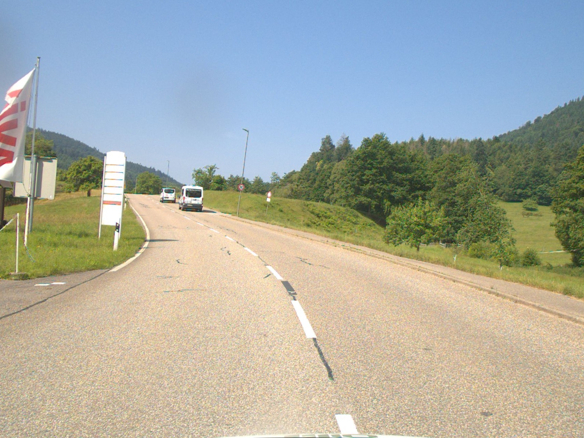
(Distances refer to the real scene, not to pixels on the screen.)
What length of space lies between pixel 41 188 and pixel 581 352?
2018cm

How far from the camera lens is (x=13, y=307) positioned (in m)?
9.25

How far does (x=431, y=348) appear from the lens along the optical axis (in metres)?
6.85

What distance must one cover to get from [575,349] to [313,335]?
3.13 meters

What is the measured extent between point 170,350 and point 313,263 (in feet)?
34.9

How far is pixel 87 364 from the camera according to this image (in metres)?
5.97

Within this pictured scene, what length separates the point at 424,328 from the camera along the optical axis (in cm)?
807

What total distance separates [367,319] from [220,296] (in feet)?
10.6

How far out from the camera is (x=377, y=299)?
10590 mm

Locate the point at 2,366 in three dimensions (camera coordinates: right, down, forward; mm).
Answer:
(-2834, 1379, 5812)

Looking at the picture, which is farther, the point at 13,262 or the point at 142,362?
the point at 13,262

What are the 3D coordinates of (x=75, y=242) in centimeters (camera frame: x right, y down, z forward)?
(-729, 76, 2000)

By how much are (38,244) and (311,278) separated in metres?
9.30

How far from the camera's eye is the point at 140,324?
26.7ft

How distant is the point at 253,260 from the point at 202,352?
36.0ft

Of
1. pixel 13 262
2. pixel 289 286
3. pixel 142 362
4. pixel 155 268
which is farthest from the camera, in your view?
pixel 155 268

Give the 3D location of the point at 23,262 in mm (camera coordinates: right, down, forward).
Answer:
(-6423, 987, 14173)

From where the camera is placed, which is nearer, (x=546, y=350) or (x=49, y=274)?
(x=546, y=350)

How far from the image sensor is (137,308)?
9386 millimetres

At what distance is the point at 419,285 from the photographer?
12.7m

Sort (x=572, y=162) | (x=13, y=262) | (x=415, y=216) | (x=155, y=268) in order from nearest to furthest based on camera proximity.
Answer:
(x=13, y=262), (x=155, y=268), (x=415, y=216), (x=572, y=162)

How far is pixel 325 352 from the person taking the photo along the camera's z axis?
6.61m

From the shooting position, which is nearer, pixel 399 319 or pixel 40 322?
pixel 40 322
